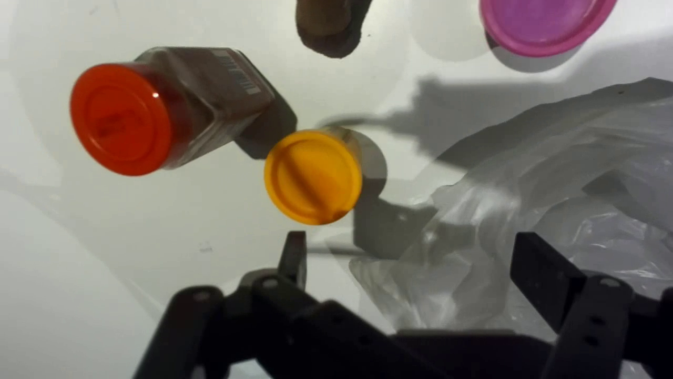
> Quick one: is the orange-topped tub near (314, 177) under 30 millimeters wide? Return a boolean.
false
